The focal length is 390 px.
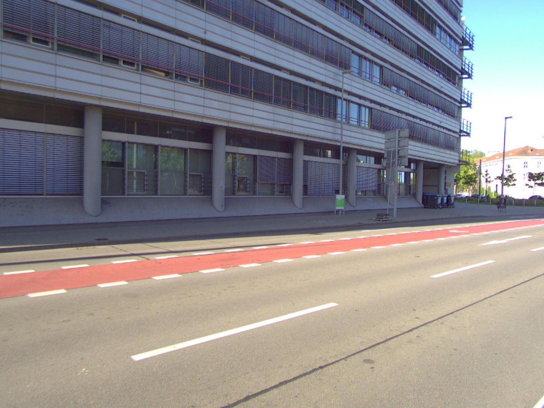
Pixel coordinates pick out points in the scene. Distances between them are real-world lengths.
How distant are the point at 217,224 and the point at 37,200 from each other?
21.7 feet

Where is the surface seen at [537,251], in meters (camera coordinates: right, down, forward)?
(7.17, 1.23, 10.70)

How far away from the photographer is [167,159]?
57.1 ft

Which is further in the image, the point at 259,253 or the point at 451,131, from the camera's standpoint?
the point at 451,131

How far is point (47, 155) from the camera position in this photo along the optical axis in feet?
44.1

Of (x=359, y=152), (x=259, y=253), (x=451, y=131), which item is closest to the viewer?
(x=259, y=253)

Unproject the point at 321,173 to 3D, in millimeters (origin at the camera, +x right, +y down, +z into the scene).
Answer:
(3204, -1912, 25256)

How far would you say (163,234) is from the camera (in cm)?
1293

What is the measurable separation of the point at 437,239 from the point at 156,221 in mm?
10671

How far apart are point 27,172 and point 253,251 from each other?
860cm

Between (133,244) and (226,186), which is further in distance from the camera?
(226,186)

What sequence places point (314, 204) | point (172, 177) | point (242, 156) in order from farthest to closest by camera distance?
point (314, 204)
point (242, 156)
point (172, 177)

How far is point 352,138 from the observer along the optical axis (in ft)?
84.4

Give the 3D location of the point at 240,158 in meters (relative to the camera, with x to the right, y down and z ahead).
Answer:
(-1.71, -2.34, 20.49)

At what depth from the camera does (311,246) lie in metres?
11.3

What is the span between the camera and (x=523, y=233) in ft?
52.0

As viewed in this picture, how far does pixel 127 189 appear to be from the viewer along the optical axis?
16.0 meters

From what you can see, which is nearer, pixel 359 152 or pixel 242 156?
pixel 242 156

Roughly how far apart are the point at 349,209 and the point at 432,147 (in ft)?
47.4

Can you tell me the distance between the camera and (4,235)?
37.3ft

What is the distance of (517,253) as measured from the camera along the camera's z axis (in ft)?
34.0

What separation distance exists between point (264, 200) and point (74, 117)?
33.7 feet

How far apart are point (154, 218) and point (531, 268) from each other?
12.6 m
